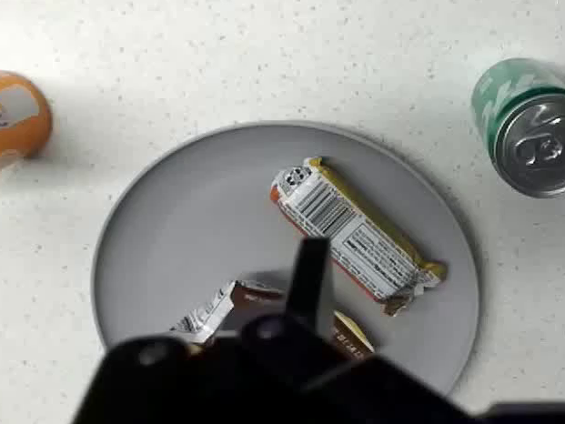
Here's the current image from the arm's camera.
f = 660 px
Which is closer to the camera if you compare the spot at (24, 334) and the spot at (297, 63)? spot at (297, 63)
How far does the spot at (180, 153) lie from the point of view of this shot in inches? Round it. 17
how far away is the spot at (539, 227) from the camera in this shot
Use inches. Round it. 17
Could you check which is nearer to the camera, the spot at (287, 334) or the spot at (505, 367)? spot at (287, 334)
